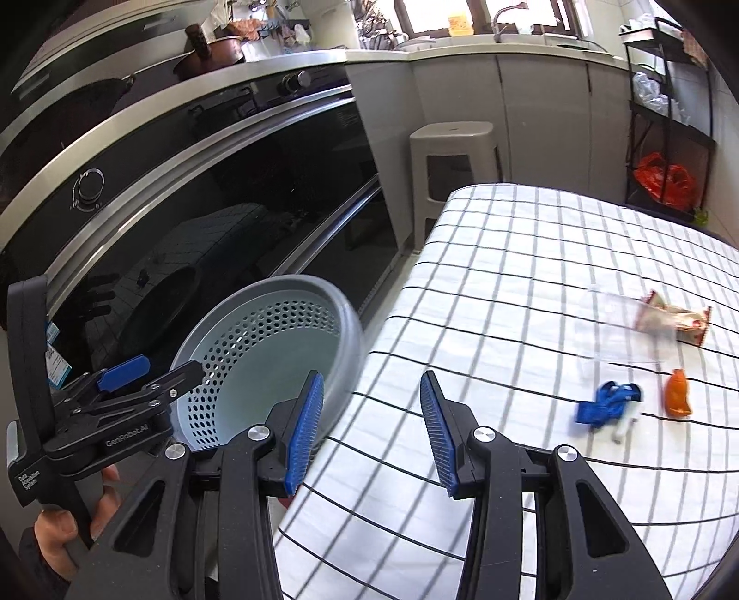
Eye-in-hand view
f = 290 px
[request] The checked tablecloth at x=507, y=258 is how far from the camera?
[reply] The camera is 31.5 centimetres from the checked tablecloth at x=507, y=258.
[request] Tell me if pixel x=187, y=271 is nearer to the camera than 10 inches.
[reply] no
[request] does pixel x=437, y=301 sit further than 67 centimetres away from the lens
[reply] no
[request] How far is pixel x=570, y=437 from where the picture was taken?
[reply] 16.2 centimetres.
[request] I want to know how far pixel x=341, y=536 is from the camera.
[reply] Looks like 16.0 centimetres.
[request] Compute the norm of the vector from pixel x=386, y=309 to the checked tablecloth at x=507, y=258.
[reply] Best guess: 62.5 centimetres.
